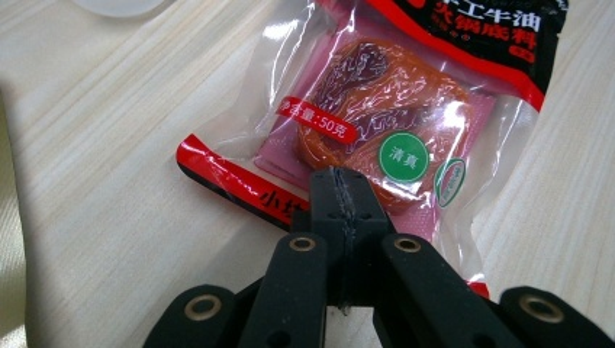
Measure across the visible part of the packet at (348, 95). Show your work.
Actual size ≈ 12.9 cm
Edge pixels: (250, 67), (522, 147)
Apparent size = sqrt((522 - 250)^2 + (147 - 67)^2) = 284 px
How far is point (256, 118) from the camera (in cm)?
13.2
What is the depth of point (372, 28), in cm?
12.7
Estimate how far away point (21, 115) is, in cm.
12.1
